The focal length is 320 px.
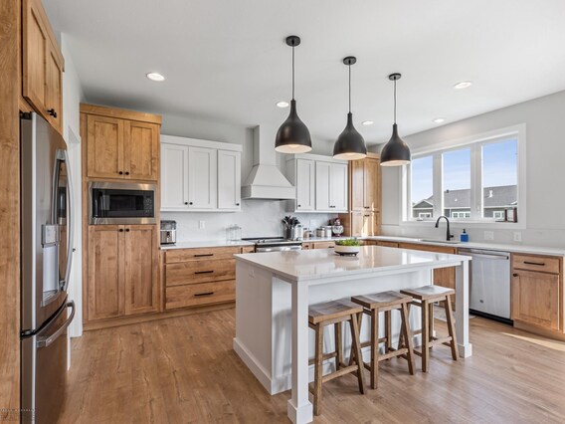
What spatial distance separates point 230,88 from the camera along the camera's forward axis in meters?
3.55

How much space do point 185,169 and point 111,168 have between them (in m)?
0.91

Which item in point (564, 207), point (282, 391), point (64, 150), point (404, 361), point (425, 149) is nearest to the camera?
point (64, 150)

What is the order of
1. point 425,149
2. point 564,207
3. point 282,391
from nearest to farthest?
point 282,391, point 564,207, point 425,149

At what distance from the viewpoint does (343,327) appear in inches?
102

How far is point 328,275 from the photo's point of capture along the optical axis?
200 centimetres

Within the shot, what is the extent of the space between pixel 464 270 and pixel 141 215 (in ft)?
11.4

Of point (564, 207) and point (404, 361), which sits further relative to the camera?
point (564, 207)

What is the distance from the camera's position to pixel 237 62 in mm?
2944

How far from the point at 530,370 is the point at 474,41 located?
2.69m

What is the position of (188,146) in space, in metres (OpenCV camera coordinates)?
(-1.27, -0.88, 4.33)

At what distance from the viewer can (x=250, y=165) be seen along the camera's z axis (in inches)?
203

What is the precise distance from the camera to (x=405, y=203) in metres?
5.59

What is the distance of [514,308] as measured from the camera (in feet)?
11.2

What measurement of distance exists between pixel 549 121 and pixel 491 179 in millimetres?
948

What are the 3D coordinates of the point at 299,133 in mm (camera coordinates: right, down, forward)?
(142, -624, 2516)

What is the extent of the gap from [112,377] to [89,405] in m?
0.36

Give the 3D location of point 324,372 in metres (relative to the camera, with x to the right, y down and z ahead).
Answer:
(0.33, 1.26, 2.46)

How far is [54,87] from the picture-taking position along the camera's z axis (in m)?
2.17

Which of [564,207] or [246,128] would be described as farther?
[246,128]

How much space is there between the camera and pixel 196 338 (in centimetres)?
325

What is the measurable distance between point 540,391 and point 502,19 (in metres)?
2.66

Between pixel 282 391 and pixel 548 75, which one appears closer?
pixel 282 391
